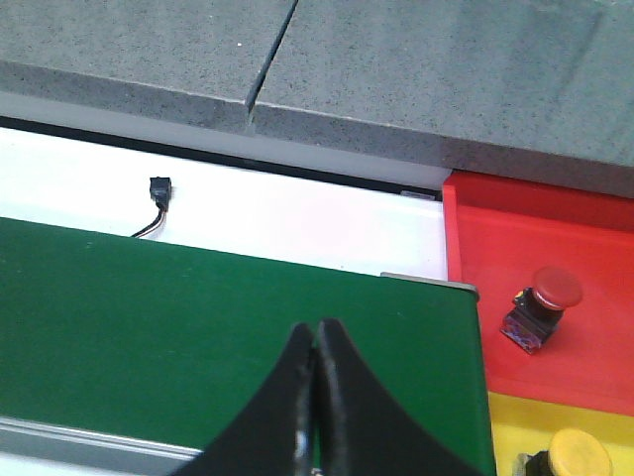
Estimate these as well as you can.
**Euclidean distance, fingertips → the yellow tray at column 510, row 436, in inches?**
12.8 inches.

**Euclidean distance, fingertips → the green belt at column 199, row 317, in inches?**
9.8 inches.

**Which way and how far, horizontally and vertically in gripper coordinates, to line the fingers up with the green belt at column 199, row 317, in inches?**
Left by 3.4 inches; down by 4.4 inches.

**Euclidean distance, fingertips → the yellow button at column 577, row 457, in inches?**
10.3 inches.

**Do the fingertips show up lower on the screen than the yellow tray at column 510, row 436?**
No.

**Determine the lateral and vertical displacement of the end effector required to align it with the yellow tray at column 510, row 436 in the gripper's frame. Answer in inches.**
Right by 5.7 inches; down by 8.3 inches.

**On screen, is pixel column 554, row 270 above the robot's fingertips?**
Yes.

